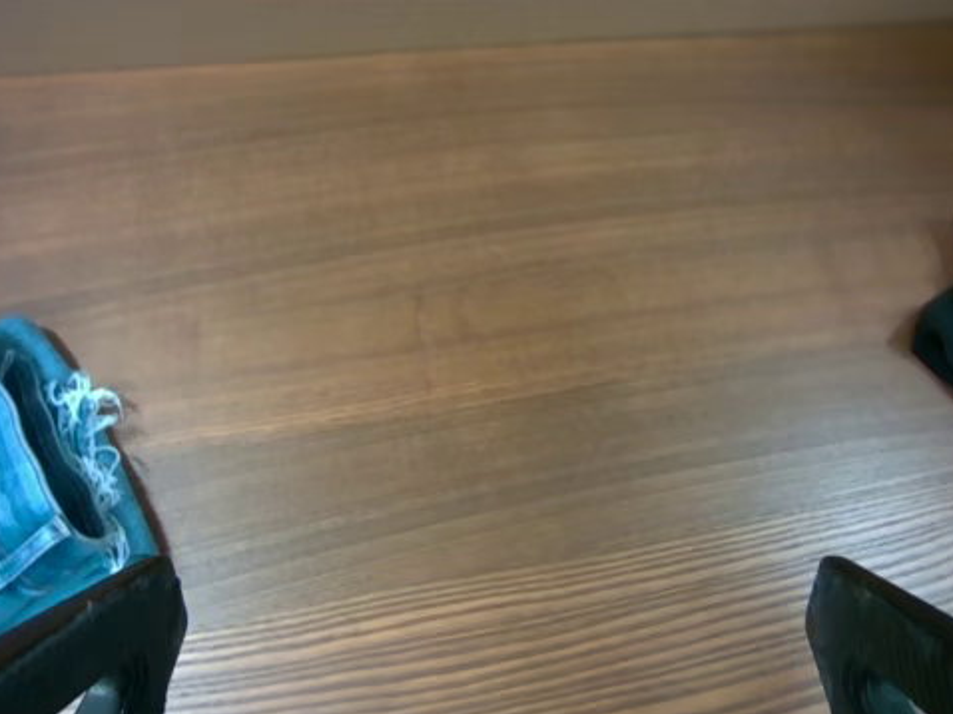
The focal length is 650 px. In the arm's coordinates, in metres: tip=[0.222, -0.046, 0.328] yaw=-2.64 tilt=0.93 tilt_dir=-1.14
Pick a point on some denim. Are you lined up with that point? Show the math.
Denim: pixel (2, 509)
Going straight down, the gripper lands at: (443, 664)
Gap right in the image ≈ -0.247 m
Gap up in the image ≈ 0.072 m
Image right, in the arm's axes = (cos(yaw), sin(yaw)) = (cos(-2.64), sin(-2.64)) = (-0.877, -0.481)
Image up, in the arm's axes = (-sin(yaw), cos(yaw)) = (0.481, -0.877)
Move = gap right × image right + gap up × image up = -0.247 × (-0.877, -0.481) + 0.072 × (0.481, -0.877) = (0.251, 0.056) m
New position = tip + move = (0.222, -0.046) + (0.251, 0.056) = (0.473, 0.010) m
Length of the move = √(0.251² + 0.056²) = 0.257 m
Lined up (within 0.02 m)? 0.257 ≥ 0.02, so no
